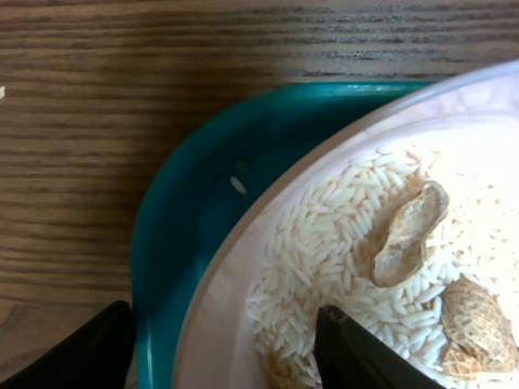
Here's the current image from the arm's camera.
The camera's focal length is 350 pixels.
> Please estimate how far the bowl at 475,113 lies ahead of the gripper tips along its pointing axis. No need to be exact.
~1 cm.
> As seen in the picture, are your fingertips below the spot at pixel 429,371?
No.
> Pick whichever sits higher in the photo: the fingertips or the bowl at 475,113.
The bowl at 475,113.
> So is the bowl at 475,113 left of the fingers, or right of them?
Right.
